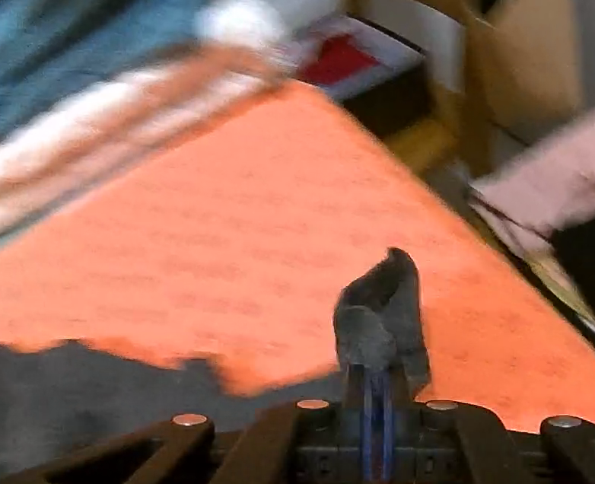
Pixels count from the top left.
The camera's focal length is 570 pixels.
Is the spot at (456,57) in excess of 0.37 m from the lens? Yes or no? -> Yes.
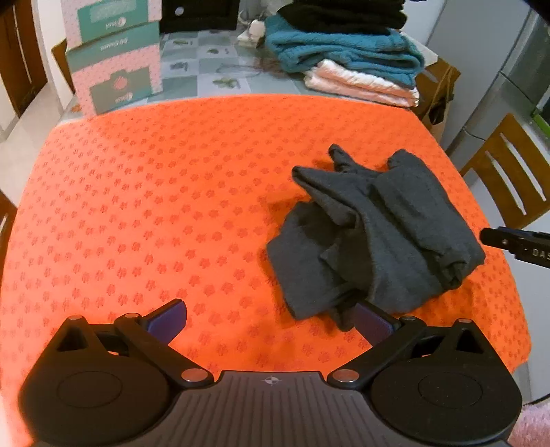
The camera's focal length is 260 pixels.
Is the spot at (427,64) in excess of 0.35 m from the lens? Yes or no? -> Yes.
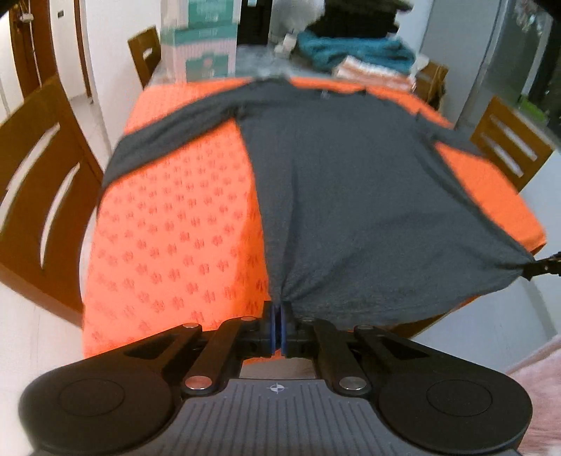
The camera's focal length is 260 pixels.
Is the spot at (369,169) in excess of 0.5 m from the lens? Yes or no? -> No.
